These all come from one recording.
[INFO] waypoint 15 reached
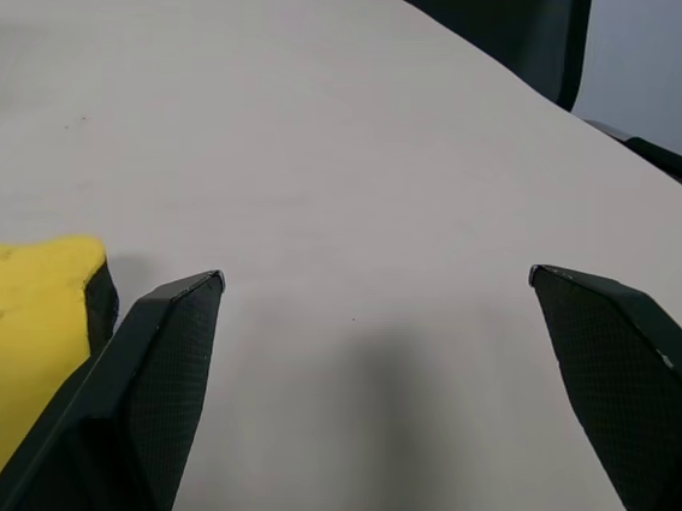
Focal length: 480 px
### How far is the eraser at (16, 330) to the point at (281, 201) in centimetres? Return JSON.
{"estimate_cm": 9.1}

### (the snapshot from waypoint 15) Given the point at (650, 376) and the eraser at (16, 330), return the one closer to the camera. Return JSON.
{"estimate": "point at (650, 376)"}

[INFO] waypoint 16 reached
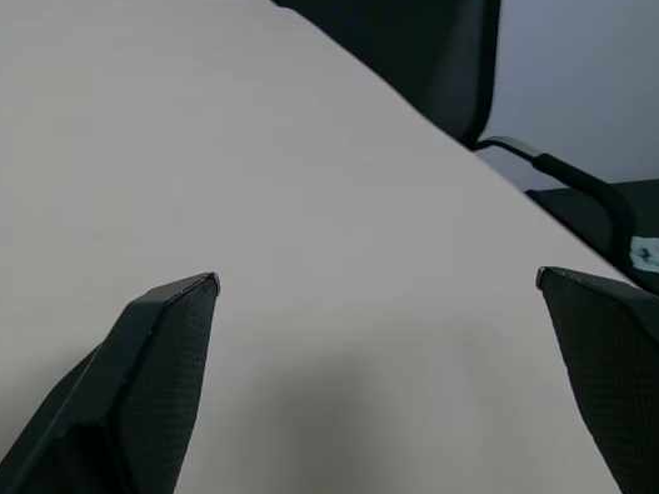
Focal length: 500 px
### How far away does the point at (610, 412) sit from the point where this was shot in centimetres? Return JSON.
{"estimate_cm": 7.9}

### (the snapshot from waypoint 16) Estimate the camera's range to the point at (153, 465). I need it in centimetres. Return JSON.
{"estimate_cm": 7.0}

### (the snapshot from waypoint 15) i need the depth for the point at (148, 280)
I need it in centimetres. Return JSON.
{"estimate_cm": 13.0}

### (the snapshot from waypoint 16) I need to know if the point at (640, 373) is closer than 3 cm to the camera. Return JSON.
{"estimate": false}

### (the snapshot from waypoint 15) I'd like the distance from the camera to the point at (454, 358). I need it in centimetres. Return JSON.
{"estimate_cm": 13.1}

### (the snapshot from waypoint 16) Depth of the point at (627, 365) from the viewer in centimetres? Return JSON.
{"estimate_cm": 7.5}

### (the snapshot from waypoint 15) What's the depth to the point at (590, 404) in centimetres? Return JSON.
{"estimate_cm": 8.4}

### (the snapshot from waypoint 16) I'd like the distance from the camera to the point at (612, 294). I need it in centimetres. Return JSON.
{"estimate_cm": 7.9}

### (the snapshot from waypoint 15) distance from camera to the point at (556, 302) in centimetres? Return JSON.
{"estimate_cm": 9.6}

